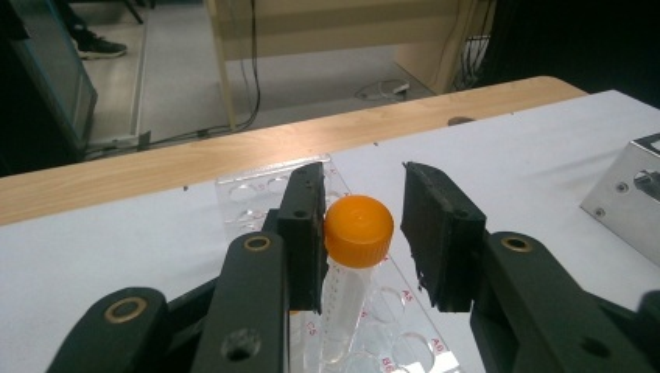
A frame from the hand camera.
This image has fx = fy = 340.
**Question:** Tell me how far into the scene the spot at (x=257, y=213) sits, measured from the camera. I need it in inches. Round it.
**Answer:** Somewhere near 8 in.

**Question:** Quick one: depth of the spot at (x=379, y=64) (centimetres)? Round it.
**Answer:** Estimated at 226 cm.

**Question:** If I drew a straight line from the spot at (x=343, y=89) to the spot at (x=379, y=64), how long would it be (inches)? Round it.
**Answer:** Around 18 in, point to point.

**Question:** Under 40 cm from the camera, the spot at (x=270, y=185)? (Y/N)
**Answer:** Y

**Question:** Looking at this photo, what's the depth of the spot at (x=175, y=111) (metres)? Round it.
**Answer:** Estimated at 1.73 m.

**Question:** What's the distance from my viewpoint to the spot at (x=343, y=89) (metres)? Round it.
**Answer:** 1.97 m from the camera.

